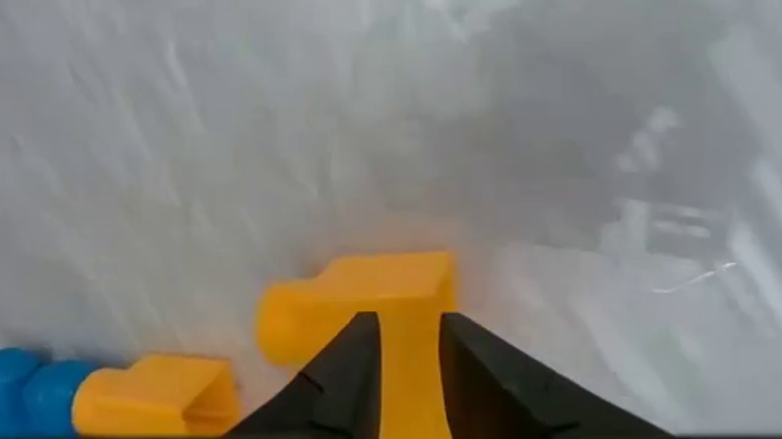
In a sideways sweep starting at the far left edge of the camera view, does the gripper line up with the blue block at (x=55, y=380) after or before its current spot? Answer: before
Suppose two grippers wait at opposite side edges of the image. Which one, right or left, has the shorter reach to the yellow block at (x=167, y=398)? Answer: left
The blue block at (x=55, y=380) sits toward which compass direction, east or west, if this photo was taken with the camera level and looking south? Answer: east
